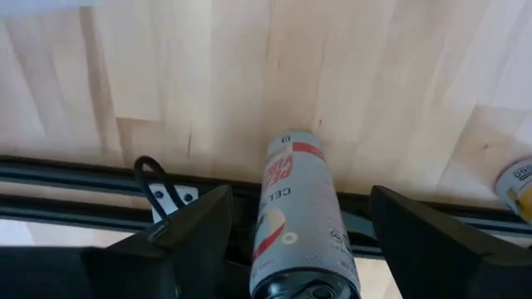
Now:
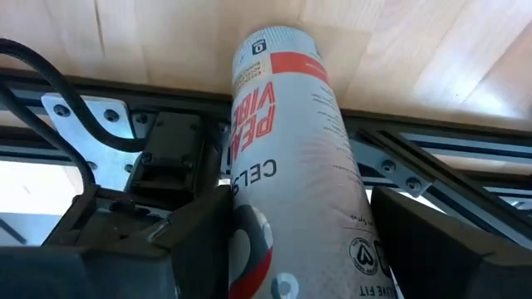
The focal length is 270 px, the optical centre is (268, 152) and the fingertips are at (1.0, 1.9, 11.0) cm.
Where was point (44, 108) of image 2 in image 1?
[151, 192]
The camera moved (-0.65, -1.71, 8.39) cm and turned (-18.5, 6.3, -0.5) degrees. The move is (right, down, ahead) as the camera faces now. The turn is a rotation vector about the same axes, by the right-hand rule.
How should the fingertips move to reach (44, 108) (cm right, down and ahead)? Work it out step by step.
Same point in image 1: (151, 192)
Lens distortion: small
Corrected for the turn = (151, 192) rotated by (18.5, -6.3, 0.5) degrees = (113, 102)
Disparity in x = 113 − 44 = 69 px
Pixels from centre = 113 − 268 = -155 px
Depth = (focal length × move right − pixels from centre × move ahead) ÷ disparity = (270 × (-0.65) − (-155) × 8.39) ÷ 69 = (-175.5 − (-1300.45)) ÷ 69 = 1124.95 ÷ 69 = 16.3 cm
Right of the camera ≈ -13.7 cm
Down from the camera ≈ -2.7 cm
From the fingertips = (right, down, depth) − fingertips = (-13.7, -2.7, 16.3) − (1.0, 1.9, 11.0) = (-14.7, -4.6, 5.3) cm
Would the fingertips close on that exact spot? no
